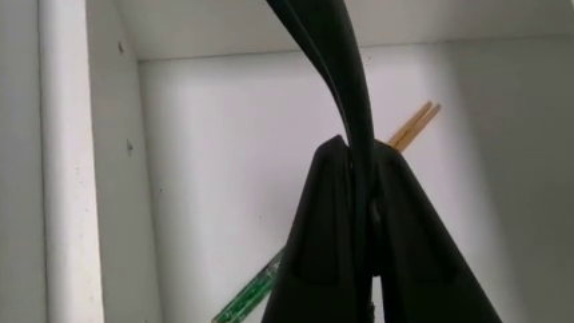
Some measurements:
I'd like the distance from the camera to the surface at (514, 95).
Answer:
The distance from the camera to the surface at (514, 95) comes out to 351 mm.
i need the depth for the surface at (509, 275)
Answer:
Measured from the camera, the surface at (509, 275) is 311 mm away.
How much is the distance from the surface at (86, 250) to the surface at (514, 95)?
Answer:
The surface at (514, 95) lies at a distance from the surface at (86, 250) of about 337 mm.
